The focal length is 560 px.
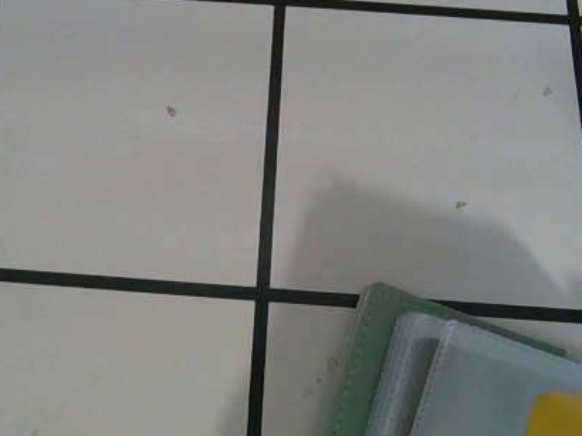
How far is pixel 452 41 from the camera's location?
0.19m

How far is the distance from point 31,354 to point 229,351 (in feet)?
0.18

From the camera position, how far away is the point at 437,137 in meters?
0.18

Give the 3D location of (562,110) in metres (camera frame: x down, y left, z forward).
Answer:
(-0.035, -0.087, 0.187)

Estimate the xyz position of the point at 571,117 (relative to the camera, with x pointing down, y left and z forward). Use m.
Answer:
(-0.032, -0.089, 0.187)

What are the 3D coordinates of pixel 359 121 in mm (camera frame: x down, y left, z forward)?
(-31, -21, 180)

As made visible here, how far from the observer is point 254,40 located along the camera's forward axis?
0.18 m

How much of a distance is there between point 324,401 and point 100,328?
0.216 ft

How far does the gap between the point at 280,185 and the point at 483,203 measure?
0.06 m

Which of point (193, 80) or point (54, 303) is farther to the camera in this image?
point (193, 80)

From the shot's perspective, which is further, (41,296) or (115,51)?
(115,51)

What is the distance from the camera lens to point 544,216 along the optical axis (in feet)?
0.58

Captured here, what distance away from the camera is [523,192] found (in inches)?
7.00

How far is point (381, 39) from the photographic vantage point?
0.19m

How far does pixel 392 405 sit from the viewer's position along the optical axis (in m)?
0.15

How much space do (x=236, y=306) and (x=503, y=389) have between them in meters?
0.08

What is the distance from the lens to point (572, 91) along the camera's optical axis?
0.19m

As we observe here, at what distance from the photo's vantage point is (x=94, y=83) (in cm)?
17.6

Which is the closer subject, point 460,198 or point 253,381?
point 253,381

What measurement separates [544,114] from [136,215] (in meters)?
0.13

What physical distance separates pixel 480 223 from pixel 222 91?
0.09 m
